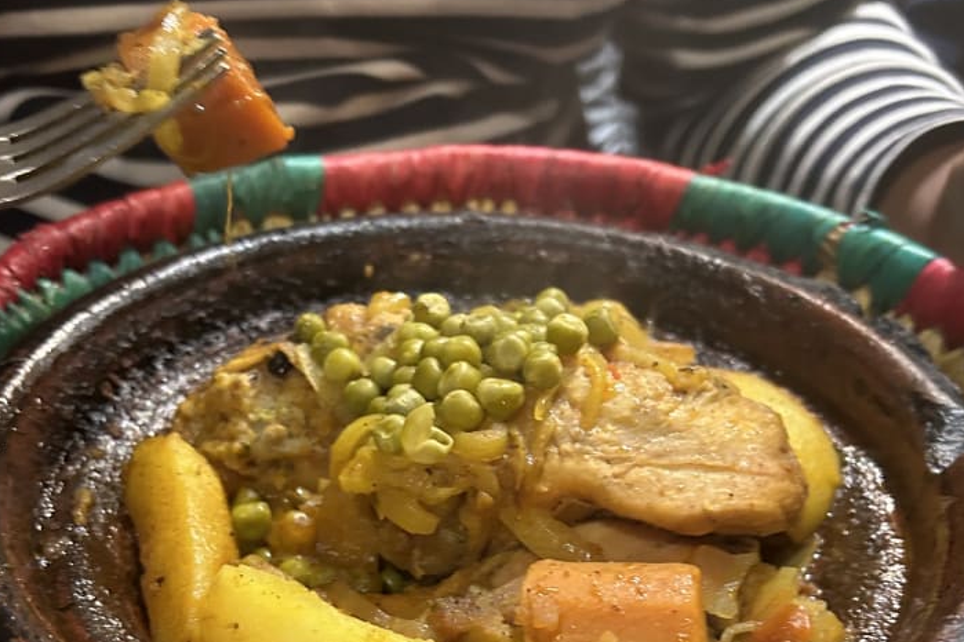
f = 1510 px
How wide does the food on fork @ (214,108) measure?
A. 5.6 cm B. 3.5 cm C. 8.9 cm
B
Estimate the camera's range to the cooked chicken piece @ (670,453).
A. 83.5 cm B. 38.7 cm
B
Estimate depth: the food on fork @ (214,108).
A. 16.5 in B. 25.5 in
A
